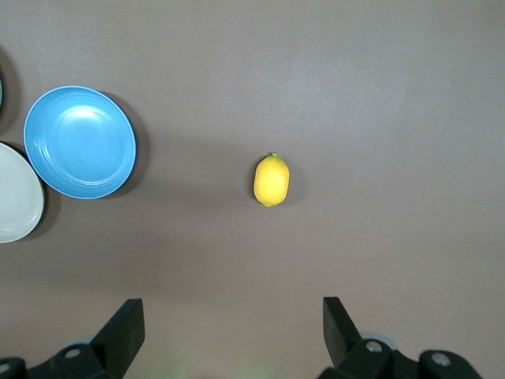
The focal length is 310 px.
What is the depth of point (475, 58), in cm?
50.5
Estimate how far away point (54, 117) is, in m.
0.54
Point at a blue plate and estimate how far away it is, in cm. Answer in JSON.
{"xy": [80, 138], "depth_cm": 55.1}
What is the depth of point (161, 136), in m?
0.56
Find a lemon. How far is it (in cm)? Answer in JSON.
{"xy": [272, 171], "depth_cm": 50.6}
